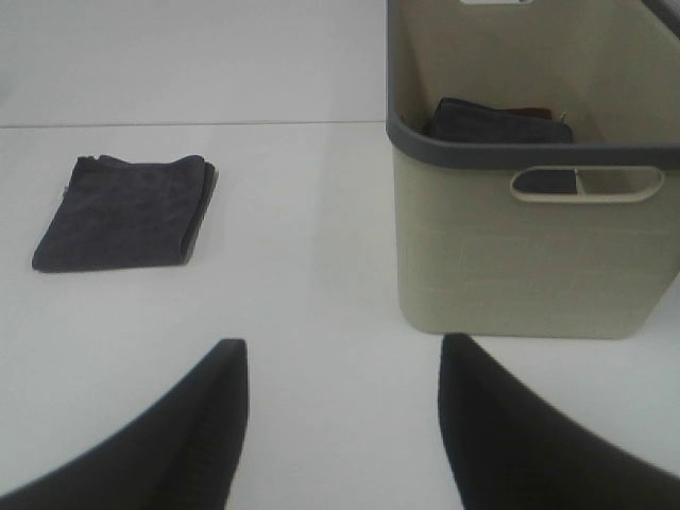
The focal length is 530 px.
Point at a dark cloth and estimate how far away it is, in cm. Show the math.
Pixel: (125, 215)
Opposite edges: (55, 214), (203, 214)
Span in pixels = 203 - 55 = 148 px
Physical span: about 15.7 cm
Depth = focal length * physical span / span in pixels = 530 * 15.7 / 148 = 56.2 cm
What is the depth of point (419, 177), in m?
0.360
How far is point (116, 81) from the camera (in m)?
0.843
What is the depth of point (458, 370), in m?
0.104
